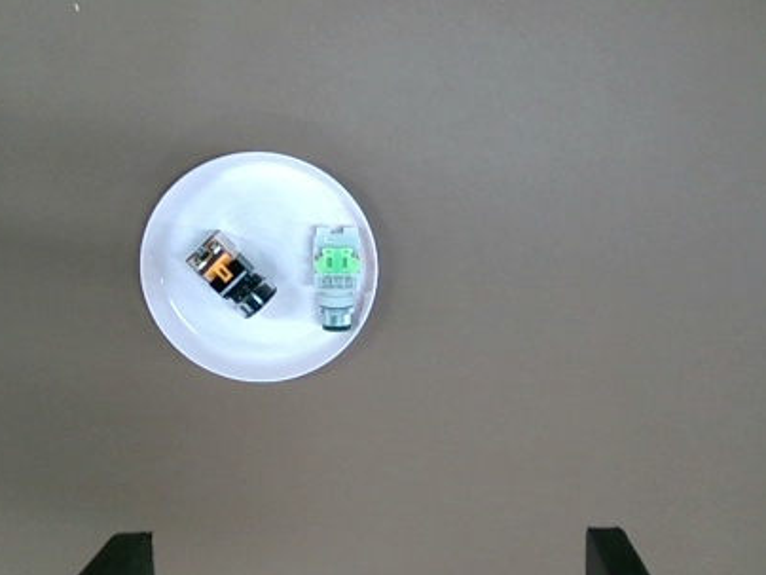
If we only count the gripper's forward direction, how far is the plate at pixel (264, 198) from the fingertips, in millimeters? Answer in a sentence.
Only counting the approach direction, the plate at pixel (264, 198) is forward of the fingertip plane by 427 mm.
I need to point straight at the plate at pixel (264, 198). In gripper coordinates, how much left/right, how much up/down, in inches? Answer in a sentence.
To line the gripper up with the plate at pixel (264, 198) in its own frame, it should move 4.2 in left and 2.8 in up.
